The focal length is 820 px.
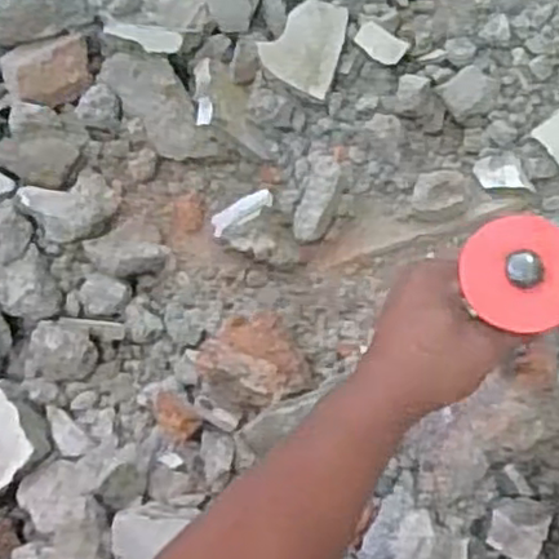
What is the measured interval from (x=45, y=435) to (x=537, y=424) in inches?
16.78

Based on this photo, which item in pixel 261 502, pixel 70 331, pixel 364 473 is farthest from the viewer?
pixel 70 331

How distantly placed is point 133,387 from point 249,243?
0.558 ft

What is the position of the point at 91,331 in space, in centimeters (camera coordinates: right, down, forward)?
(-17.2, 4.5, 79.7)

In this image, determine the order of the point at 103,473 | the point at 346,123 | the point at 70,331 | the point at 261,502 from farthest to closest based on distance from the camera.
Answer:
the point at 346,123 → the point at 70,331 → the point at 103,473 → the point at 261,502

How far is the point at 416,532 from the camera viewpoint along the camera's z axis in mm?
648

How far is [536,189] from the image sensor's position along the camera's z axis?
2.727ft

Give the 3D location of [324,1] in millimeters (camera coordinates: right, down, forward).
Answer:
(45, -285, 821)

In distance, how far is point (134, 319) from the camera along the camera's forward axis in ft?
2.67

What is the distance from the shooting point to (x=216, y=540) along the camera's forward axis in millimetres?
384

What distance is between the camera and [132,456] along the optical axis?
710 mm

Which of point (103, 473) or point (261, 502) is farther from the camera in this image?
point (103, 473)

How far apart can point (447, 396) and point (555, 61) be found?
0.49 metres

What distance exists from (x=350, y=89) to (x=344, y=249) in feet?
0.57

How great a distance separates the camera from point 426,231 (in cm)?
85.6

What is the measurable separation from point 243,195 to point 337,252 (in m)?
0.12

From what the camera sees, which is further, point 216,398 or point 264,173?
point 264,173

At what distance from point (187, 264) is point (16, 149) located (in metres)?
0.21

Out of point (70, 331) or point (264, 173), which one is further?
point (264, 173)

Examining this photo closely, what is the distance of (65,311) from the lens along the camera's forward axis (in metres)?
0.83

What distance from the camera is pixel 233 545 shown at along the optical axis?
0.39 m

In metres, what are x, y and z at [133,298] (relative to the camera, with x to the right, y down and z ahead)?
(-0.138, 0.017, 0.819)

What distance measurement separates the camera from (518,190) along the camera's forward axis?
839 millimetres
